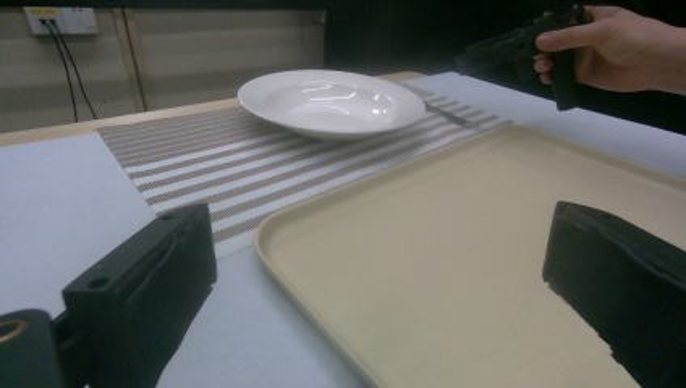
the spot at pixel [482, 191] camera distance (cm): 31
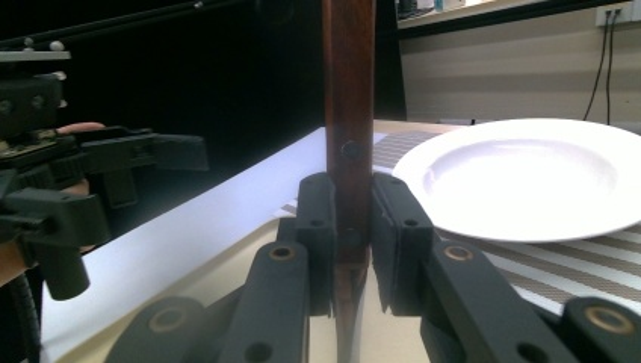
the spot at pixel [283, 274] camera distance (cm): 6
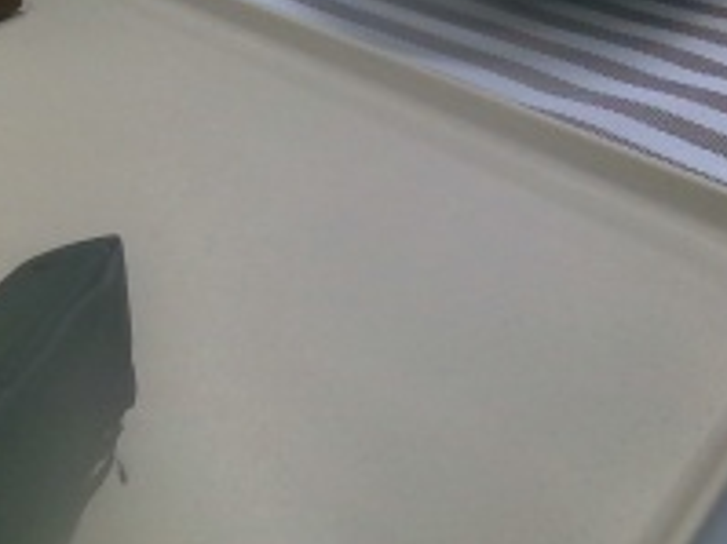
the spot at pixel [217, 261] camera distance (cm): 21
